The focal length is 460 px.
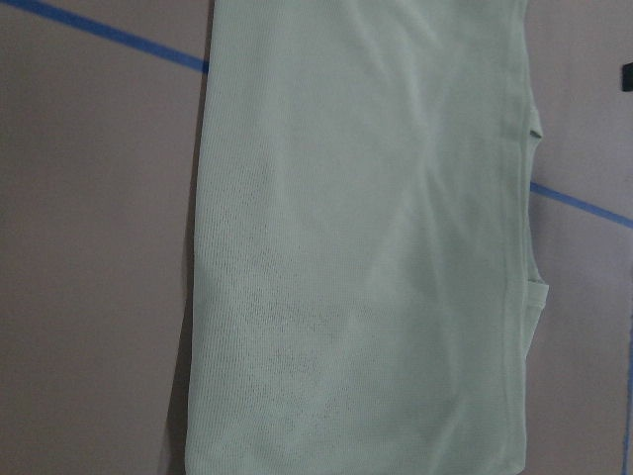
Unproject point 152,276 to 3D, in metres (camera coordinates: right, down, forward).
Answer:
(-0.112, 0.025, 0.315)

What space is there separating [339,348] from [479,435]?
17.0 centimetres

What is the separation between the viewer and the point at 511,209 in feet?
1.52

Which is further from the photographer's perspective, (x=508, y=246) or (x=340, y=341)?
(x=508, y=246)

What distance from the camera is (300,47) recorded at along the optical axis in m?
0.37

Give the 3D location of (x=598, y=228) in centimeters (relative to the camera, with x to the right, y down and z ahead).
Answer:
(32.1, -1.4, 52.3)

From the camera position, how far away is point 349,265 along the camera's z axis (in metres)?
0.38

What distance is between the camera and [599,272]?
51.9cm

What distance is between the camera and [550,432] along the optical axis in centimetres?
47.1

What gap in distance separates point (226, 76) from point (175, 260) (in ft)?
0.46

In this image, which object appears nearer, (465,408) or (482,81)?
(465,408)

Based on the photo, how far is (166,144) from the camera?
0.32 m

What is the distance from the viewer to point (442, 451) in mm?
402

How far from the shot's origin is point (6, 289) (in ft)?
0.91

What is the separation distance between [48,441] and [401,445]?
26.0 centimetres

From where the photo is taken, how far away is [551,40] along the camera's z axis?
50.9 centimetres

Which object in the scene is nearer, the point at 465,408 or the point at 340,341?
the point at 340,341

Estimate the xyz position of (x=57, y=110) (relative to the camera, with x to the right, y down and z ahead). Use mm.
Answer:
(-167, -84, 296)

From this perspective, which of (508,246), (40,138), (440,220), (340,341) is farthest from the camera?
(508,246)

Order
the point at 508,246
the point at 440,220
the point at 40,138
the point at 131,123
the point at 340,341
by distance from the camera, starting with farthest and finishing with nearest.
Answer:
1. the point at 508,246
2. the point at 440,220
3. the point at 340,341
4. the point at 131,123
5. the point at 40,138

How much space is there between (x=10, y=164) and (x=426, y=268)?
1.056 feet

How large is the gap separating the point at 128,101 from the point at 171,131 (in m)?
0.03

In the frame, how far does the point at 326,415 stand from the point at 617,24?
1.914ft
